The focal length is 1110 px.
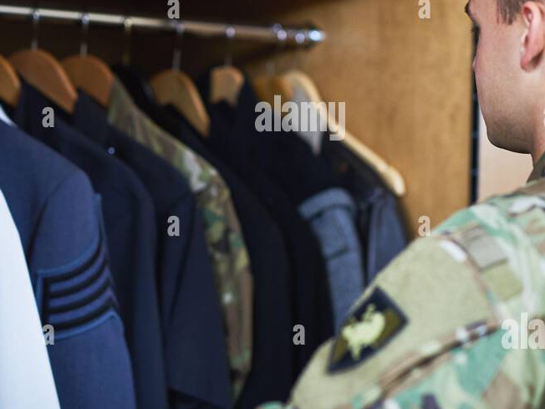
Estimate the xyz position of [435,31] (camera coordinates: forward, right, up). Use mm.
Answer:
(1882, 277, 295)

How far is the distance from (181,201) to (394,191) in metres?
0.45

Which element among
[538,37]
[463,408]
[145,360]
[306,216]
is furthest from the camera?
[306,216]

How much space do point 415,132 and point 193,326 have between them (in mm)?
569

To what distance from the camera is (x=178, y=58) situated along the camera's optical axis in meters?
2.08

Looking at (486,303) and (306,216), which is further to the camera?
(306,216)

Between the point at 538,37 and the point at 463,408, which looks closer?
the point at 463,408

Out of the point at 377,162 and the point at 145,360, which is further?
the point at 377,162

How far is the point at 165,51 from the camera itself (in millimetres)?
2296

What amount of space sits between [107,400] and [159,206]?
1.06ft

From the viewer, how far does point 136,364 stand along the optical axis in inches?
61.4

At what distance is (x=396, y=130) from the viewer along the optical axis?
1963mm

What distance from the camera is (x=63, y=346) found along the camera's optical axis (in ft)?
4.75

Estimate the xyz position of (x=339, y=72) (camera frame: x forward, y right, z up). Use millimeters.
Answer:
(2051, 125, 244)

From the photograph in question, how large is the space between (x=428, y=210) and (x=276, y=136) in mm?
292

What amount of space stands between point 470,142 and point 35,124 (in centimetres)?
70

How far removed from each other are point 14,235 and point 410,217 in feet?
2.59

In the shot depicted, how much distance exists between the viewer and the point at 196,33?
2.11m

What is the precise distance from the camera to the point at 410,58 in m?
1.93

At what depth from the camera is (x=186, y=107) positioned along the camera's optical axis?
193cm

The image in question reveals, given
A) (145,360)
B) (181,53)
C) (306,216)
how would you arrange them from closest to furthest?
(145,360)
(306,216)
(181,53)

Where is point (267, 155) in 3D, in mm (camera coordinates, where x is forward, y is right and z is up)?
(1916, -8, 84)

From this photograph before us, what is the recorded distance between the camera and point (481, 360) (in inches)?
31.9
